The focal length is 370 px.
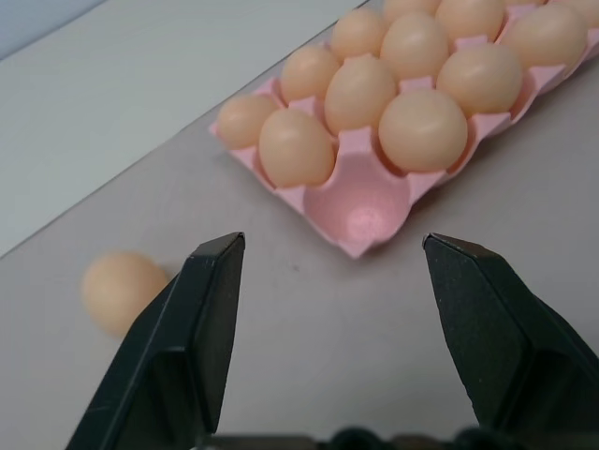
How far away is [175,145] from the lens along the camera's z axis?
267 mm

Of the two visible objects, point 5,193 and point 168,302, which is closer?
point 168,302

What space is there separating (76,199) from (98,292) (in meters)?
0.124

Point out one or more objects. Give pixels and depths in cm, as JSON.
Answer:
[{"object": "egg carton", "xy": [360, 211], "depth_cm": 18.2}, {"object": "loose egg", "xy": [120, 288], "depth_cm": 16.6}]

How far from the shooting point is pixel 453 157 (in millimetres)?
161

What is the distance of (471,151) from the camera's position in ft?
0.552

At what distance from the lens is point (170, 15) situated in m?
0.416

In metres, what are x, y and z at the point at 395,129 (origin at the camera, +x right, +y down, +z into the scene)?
(0.043, -0.044, 0.166)

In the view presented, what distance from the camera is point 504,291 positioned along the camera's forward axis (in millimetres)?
70

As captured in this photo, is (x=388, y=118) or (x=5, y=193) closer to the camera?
(x=388, y=118)

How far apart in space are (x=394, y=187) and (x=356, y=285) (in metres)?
0.050

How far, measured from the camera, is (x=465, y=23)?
0.209 metres

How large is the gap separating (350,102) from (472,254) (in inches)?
5.02

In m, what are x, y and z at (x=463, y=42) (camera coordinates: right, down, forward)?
(0.091, -0.103, 0.203)

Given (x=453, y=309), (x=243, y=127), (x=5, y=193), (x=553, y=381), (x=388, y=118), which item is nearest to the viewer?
(x=553, y=381)

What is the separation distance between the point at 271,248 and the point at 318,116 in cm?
7.6

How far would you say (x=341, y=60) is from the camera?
225 millimetres

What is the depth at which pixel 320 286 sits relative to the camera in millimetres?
176
